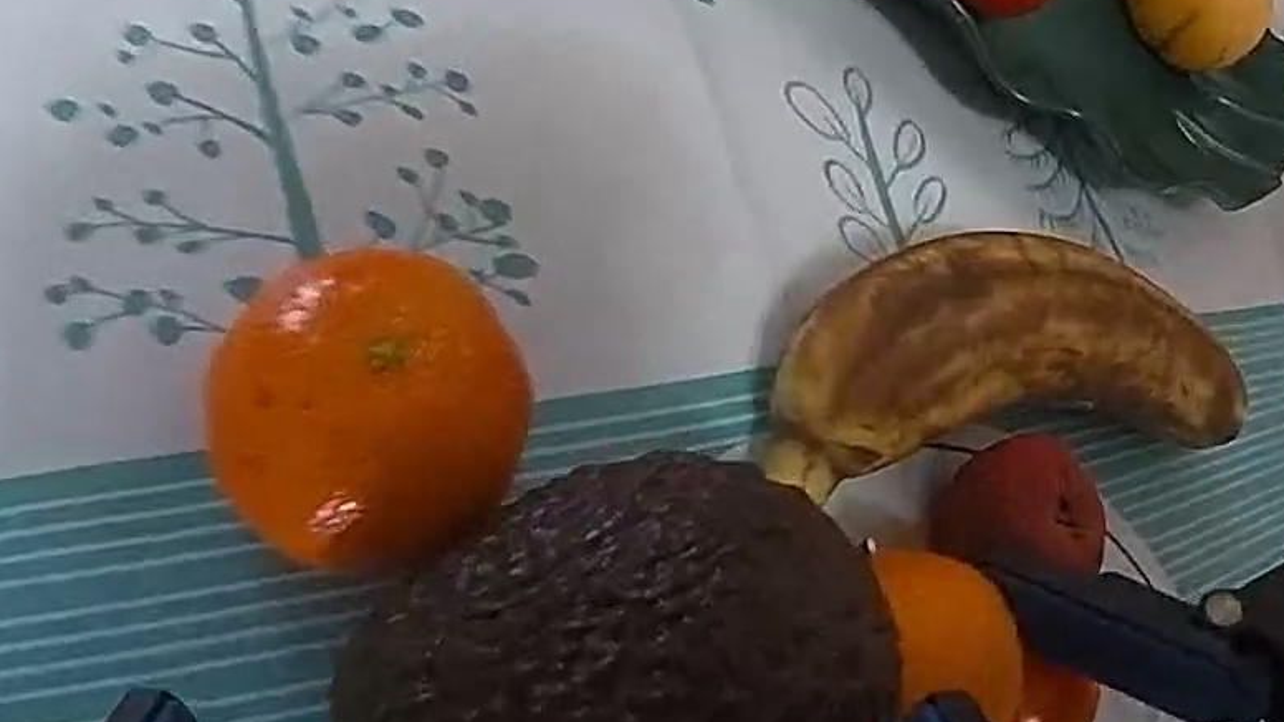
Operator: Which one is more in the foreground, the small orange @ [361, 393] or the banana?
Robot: small orange
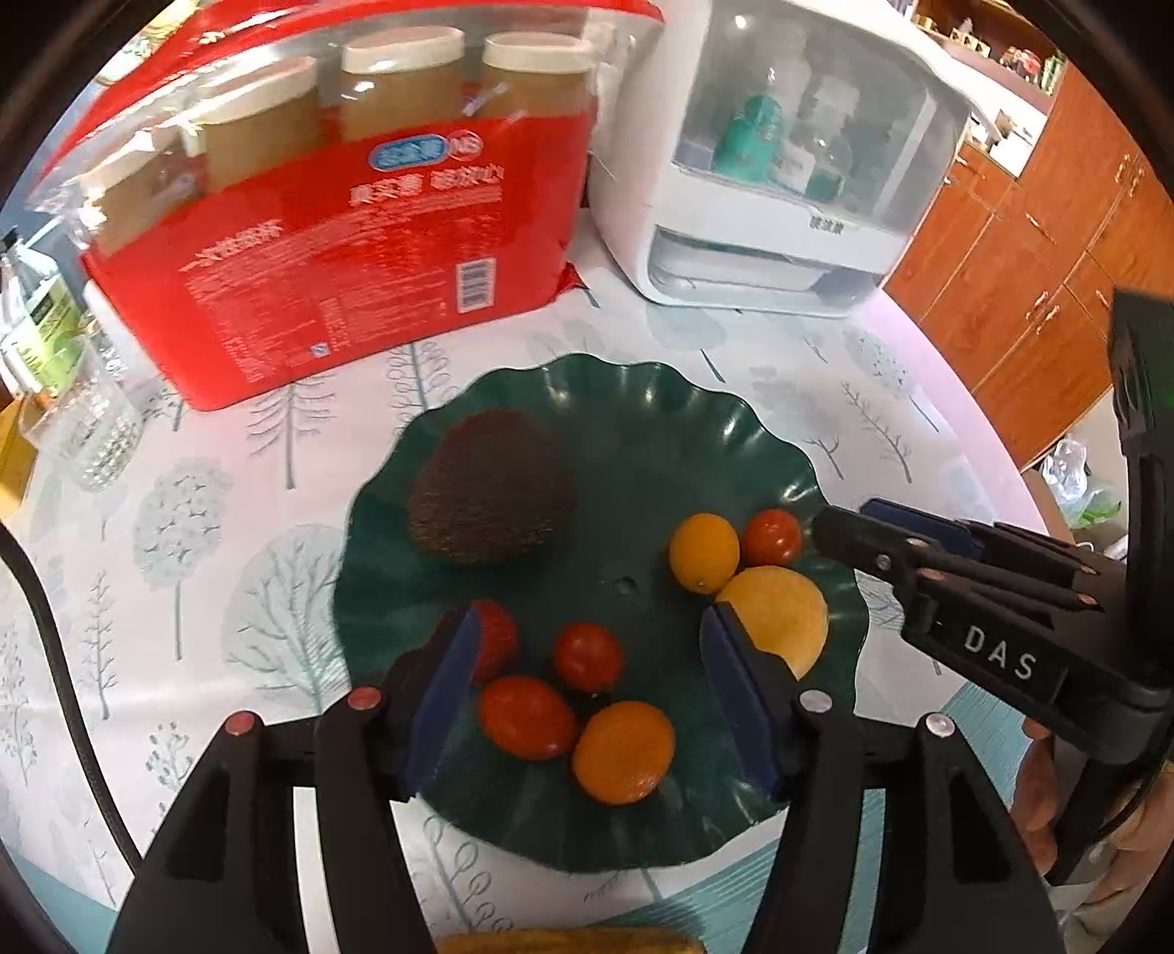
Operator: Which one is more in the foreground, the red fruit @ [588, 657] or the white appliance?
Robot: red fruit
